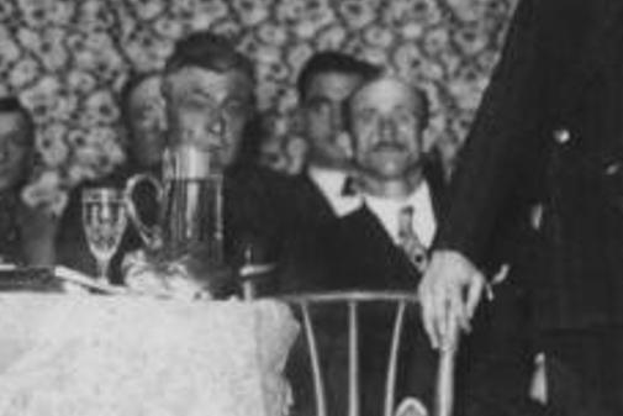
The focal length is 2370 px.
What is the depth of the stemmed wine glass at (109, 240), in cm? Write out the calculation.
Opposite edges: (105, 185), (109, 283)
True size ≈ 16.1 cm
Apparent size = √((109 − 105)² + (283 − 185)²) = 98 px
Depth = focal length × true size / apparent size = 2370 × 16.1 / 98 = 389.4 cm
